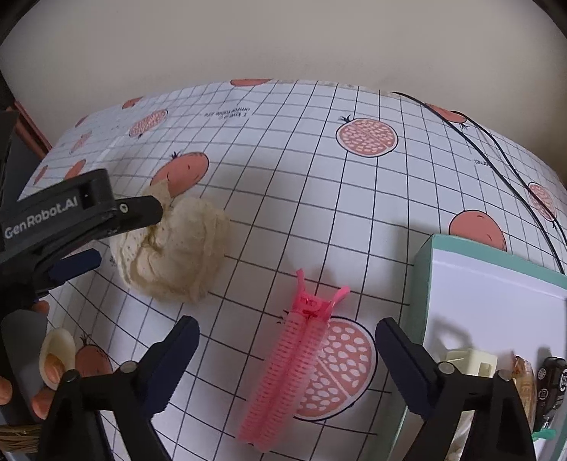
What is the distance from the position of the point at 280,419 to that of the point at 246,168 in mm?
197

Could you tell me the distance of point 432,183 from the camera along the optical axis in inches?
7.13

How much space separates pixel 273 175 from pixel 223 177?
47 millimetres

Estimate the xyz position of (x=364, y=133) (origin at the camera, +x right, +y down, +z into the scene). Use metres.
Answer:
(0.083, -0.102, 0.220)

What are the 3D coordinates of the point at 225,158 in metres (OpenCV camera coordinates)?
(-0.058, -0.072, 0.222)

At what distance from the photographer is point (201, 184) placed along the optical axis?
0.208 meters

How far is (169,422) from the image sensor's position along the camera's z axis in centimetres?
10.7

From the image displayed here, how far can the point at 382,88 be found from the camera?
0.290 metres

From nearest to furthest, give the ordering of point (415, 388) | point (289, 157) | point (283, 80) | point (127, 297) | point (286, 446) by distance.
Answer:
point (415, 388), point (286, 446), point (127, 297), point (289, 157), point (283, 80)

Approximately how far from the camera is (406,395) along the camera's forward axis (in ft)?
0.205

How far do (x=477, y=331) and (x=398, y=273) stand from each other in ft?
0.255

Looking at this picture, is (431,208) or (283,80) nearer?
(431,208)

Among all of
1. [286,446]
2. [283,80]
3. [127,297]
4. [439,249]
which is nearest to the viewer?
[286,446]

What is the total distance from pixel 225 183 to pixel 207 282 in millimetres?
93

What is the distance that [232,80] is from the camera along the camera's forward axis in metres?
0.315

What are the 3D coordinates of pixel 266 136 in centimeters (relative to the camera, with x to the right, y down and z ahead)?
(-1.7, -9.9, 23.2)

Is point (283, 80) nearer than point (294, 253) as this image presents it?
No

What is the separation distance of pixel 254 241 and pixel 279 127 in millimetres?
138

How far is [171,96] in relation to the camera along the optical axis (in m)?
0.338

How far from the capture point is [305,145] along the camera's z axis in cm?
21.7

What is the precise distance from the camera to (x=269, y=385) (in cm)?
10.1

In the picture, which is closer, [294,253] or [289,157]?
[294,253]

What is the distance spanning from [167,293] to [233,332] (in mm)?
52
